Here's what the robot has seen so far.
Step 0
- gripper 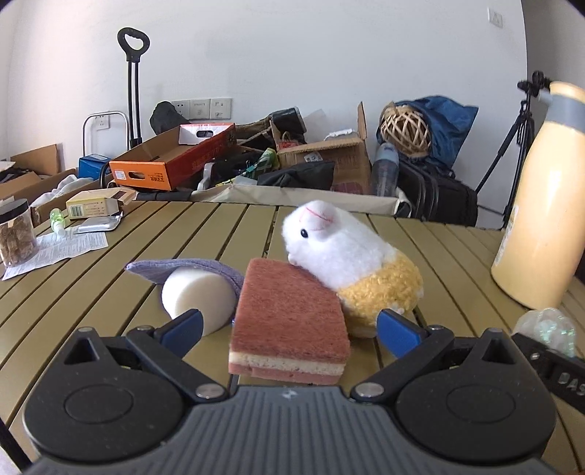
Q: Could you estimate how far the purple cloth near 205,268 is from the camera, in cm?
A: 21.4
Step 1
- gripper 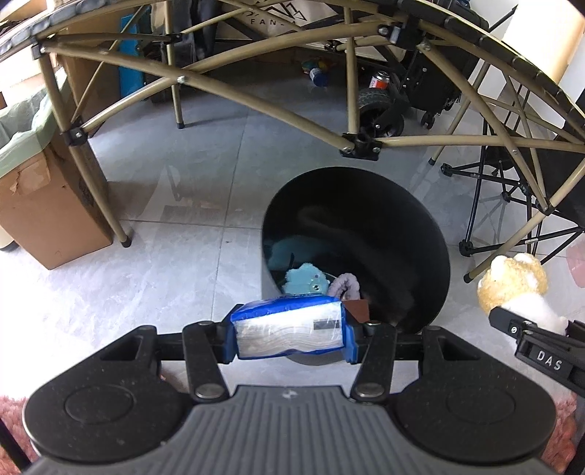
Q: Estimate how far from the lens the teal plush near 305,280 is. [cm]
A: 50.5
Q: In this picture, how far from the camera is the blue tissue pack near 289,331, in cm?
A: 11.5
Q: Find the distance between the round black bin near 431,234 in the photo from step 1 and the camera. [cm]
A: 30.6
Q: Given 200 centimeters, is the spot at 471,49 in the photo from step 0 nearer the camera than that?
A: Yes
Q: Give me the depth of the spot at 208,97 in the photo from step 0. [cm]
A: 93.6
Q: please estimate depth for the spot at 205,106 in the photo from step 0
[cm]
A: 95.3
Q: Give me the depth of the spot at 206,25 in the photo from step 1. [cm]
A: 46.3
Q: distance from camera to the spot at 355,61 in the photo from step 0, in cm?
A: 85.8
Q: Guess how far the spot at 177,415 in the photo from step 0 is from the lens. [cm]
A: 4.8
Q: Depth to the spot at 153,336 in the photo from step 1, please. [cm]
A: 8.3
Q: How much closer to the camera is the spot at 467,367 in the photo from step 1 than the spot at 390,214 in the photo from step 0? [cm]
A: 52.0
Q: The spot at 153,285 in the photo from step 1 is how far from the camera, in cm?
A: 49.5
